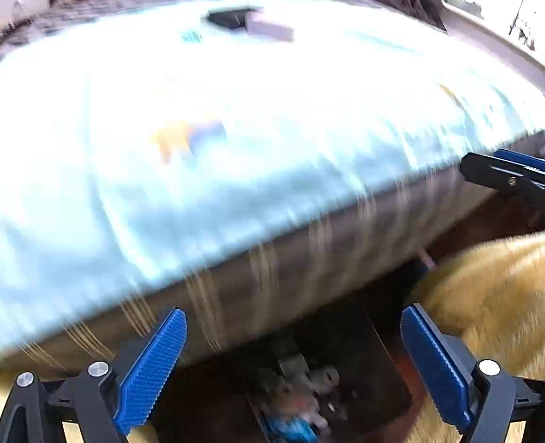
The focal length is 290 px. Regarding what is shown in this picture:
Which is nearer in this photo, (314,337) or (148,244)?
(148,244)

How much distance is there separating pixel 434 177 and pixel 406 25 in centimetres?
61.3

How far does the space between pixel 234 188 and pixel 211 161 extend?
0.02m

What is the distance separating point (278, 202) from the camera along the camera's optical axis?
161 millimetres

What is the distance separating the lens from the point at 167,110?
0.566ft

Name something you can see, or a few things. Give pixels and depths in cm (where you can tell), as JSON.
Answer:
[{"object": "small orange-and-blue scrap", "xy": [188, 139], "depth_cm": 15.7}, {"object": "small teal scrap", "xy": [190, 36], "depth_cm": 28.9}, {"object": "dark open box", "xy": [371, 379]}, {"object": "pale box", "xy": [269, 29], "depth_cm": 29.1}, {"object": "light blue bedspread", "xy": [152, 188], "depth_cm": 13.7}, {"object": "yellow furry rug", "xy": [499, 293], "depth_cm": 28.6}]

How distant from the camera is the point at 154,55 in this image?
0.24m

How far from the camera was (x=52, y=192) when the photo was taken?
0.12 metres

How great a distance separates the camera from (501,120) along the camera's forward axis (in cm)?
28.6

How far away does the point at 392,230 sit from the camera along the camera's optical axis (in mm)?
224

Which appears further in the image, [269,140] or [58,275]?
[269,140]

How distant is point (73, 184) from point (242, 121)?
10.5 centimetres

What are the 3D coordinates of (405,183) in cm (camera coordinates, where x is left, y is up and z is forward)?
(-9.9, 2.9, 20.4)

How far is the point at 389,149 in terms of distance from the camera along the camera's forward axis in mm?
193

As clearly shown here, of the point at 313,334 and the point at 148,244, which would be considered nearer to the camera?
the point at 148,244

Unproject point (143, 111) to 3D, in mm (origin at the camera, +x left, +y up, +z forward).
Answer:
(86, 72, 170)

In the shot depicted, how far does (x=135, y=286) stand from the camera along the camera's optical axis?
0.13m

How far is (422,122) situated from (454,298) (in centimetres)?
30.6
